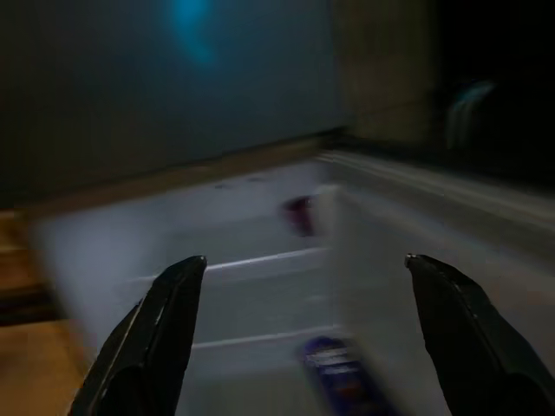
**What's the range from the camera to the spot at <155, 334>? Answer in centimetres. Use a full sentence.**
The spot at <155, 334> is at a depth of 7.3 centimetres.

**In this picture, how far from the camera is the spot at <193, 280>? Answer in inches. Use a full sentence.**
The range from the camera to the spot at <193, 280> is 3.9 inches.

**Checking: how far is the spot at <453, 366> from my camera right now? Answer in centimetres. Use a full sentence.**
Measured from the camera, the spot at <453, 366> is 8.2 centimetres away.

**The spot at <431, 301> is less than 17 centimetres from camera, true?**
Yes

